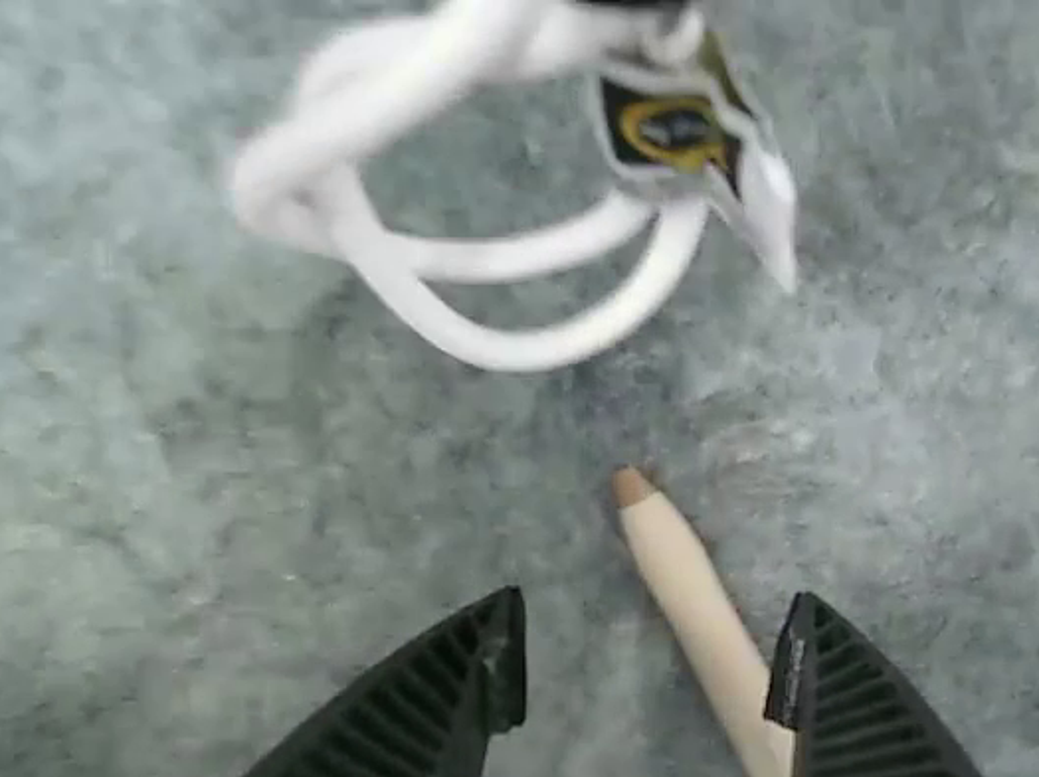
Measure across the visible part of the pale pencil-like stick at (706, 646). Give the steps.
Real size ≈ 1.1 cm
Opposite edges: (686, 658), (743, 627)
Size in pixels = √((743 − 686)² + (658 − 627)²) = 65 px
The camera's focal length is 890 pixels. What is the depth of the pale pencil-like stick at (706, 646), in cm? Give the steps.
Distance = focal length × real size / size in pixels = 890 × 1.1 / 65 = 15.1 cm
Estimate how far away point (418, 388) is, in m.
0.153
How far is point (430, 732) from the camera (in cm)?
10.2
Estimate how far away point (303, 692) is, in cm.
15.3
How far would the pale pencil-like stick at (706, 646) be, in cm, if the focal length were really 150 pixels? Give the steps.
Distance = focal length × real size / size in pixels = 150 × 1.1 / 65 = 2.5 cm
